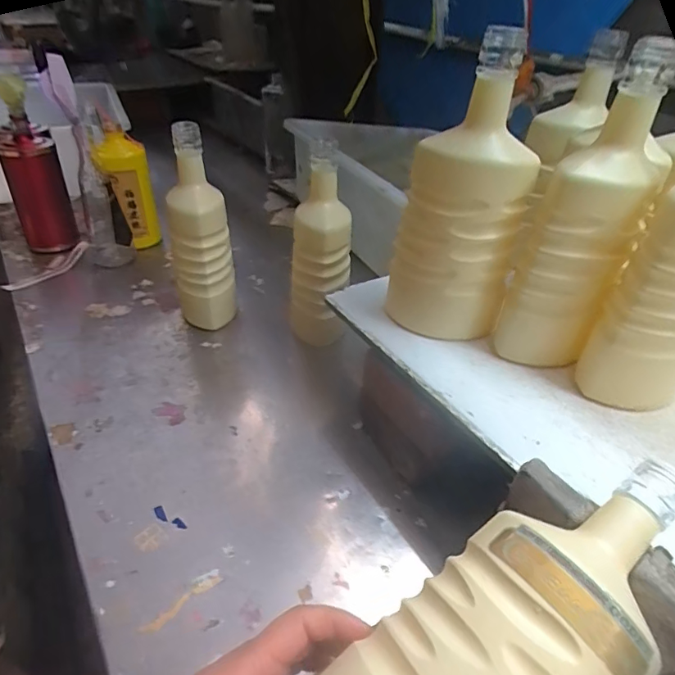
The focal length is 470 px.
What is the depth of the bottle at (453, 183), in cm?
41.0
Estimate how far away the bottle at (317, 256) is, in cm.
58.2
